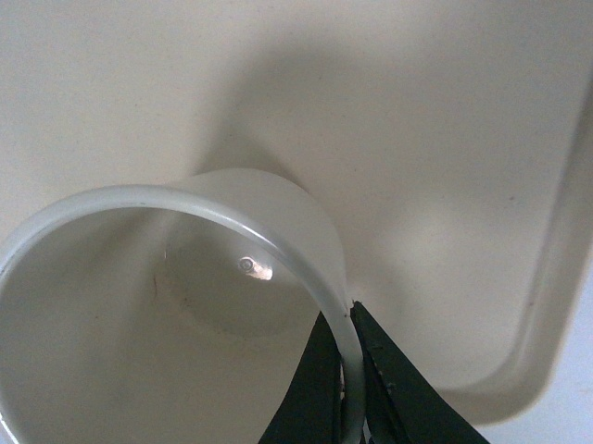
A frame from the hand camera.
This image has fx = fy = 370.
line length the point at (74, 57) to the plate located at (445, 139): 16.6cm
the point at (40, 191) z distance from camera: 18.0cm
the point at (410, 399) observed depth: 6.6cm
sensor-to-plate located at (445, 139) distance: 14.9cm
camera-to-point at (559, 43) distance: 13.8cm
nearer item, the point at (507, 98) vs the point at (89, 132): The point at (507, 98)
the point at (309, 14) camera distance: 14.6cm
